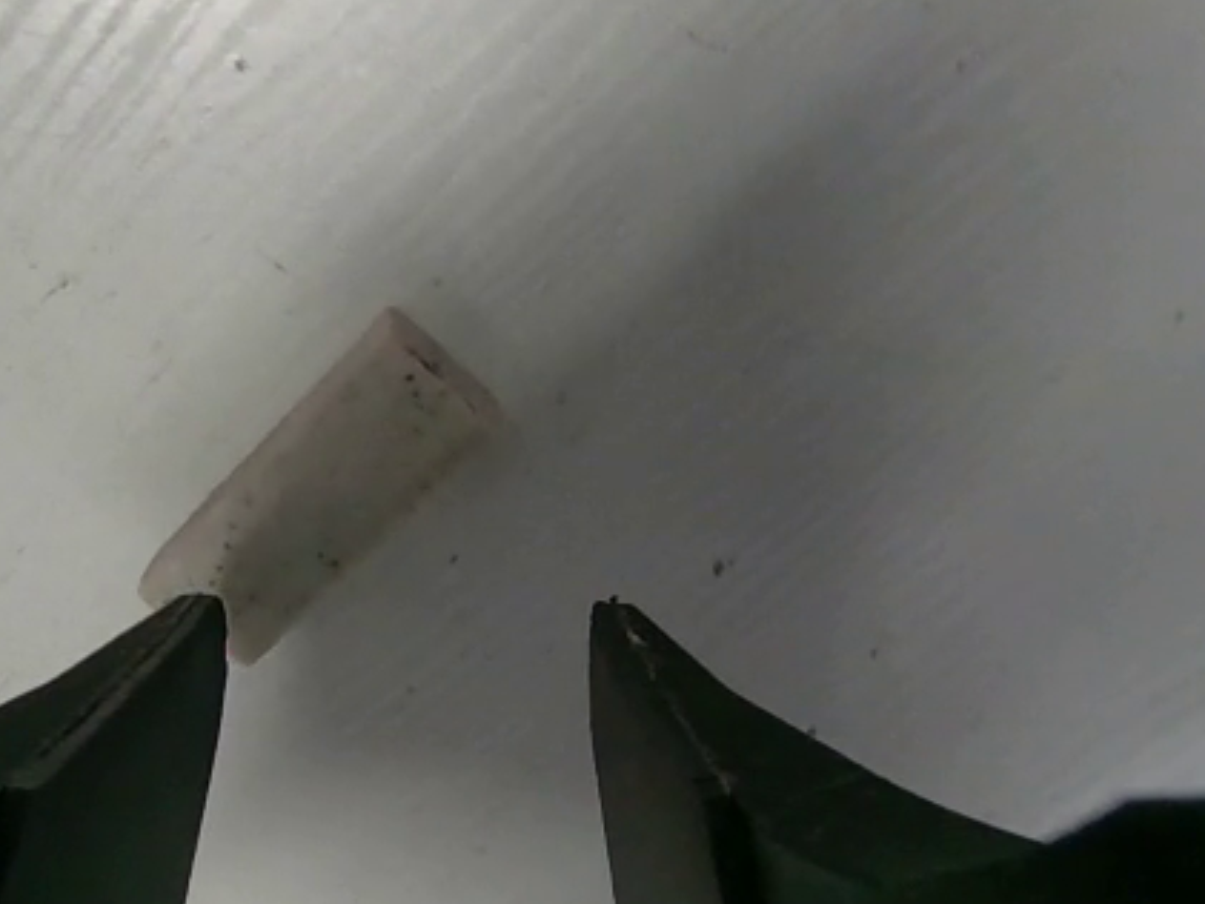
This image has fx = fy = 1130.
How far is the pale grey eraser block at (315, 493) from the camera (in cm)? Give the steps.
Physical size ≈ 2.1 cm
Edge pixels: (261, 443), (374, 548)
Size in pixels = √((374 − 261)² + (548 − 443)²) = 154 px
Distance = focal length × physical size / size in pixels = 1130 × 2.1 / 154 = 15.4 cm
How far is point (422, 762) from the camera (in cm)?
18.4
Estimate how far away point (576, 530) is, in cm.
16.4
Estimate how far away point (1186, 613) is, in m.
0.164
